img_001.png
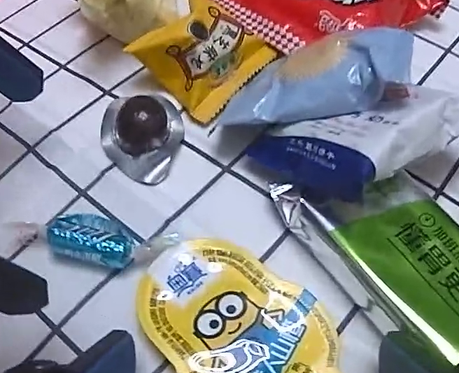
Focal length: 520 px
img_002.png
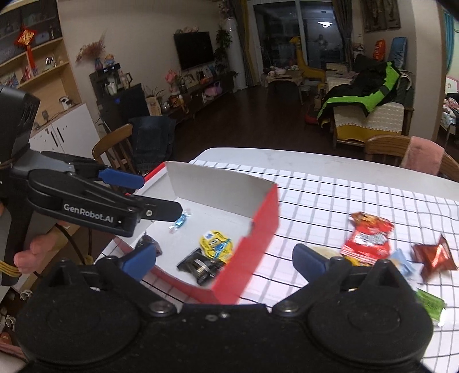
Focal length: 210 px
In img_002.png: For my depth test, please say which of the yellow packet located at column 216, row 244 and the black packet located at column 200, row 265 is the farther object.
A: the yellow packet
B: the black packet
A: the yellow packet
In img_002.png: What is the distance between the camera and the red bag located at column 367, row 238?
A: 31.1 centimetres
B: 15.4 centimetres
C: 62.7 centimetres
A: 31.1 centimetres
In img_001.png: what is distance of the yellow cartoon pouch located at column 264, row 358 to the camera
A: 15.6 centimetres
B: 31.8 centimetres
A: 15.6 centimetres
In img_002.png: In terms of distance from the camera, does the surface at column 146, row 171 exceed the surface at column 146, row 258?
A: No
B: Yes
B: Yes
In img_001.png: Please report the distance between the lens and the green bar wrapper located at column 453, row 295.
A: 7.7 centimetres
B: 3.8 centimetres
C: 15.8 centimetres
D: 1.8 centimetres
C: 15.8 centimetres
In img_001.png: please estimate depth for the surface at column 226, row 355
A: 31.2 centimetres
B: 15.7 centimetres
B: 15.7 centimetres
